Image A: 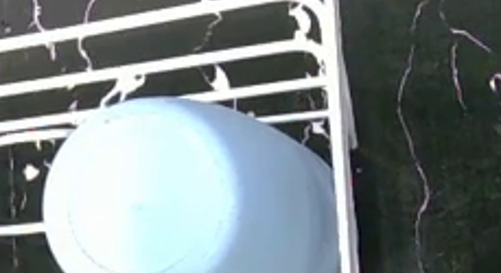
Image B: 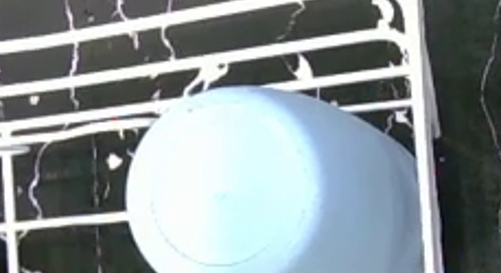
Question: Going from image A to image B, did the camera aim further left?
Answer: Yes.

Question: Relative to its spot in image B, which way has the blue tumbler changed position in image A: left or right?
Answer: Left.

